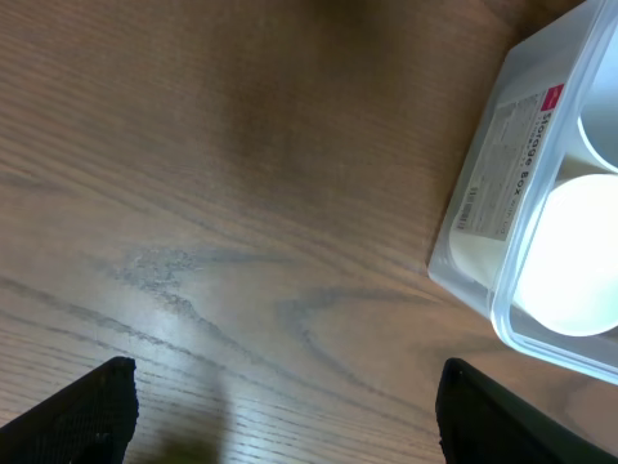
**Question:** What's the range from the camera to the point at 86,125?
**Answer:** Roughly 0.240 meters

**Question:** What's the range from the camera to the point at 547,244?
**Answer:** Roughly 0.202 meters

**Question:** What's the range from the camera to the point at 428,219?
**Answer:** Roughly 0.282 meters

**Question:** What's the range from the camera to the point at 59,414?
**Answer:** Roughly 0.066 meters

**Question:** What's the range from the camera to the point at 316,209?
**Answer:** Roughly 0.269 meters

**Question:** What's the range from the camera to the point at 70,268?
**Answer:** Roughly 0.248 meters

